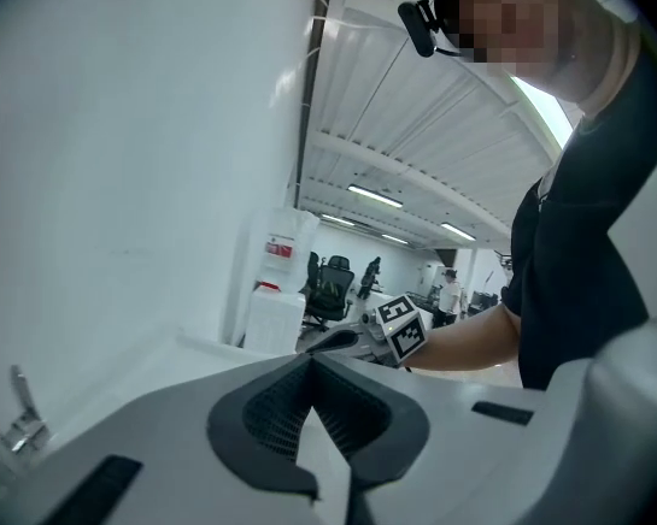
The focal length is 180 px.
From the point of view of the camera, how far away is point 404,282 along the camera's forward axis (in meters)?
5.621

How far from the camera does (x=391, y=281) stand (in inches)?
222.82

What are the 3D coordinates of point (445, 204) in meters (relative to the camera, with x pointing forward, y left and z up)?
(3.622, -2.595, 1.291)

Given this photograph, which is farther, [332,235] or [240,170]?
[332,235]

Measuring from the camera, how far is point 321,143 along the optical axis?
246.8 cm

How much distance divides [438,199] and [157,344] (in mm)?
4508

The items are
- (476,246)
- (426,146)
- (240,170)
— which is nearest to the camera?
(240,170)

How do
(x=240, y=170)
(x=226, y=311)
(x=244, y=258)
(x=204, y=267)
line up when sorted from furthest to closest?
1. (x=244, y=258)
2. (x=226, y=311)
3. (x=240, y=170)
4. (x=204, y=267)

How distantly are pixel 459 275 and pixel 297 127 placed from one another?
18.023ft

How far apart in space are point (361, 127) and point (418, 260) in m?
4.663

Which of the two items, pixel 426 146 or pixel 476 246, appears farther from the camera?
pixel 476 246

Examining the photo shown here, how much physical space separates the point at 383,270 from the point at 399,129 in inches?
167.99

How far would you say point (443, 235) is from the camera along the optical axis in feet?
17.110

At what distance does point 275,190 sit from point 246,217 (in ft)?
2.990

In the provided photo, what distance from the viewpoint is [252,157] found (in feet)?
2.724

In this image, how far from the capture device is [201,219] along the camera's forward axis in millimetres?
513

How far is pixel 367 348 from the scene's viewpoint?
0.299 meters

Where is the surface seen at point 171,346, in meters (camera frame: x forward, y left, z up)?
(0.382, 0.444, -0.242)

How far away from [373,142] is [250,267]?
2458 millimetres

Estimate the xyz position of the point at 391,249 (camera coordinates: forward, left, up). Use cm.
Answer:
(558.1, -196.1, 39.8)

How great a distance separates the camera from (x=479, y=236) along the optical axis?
4420 mm

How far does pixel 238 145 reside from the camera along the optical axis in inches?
24.18

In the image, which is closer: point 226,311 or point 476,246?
point 226,311
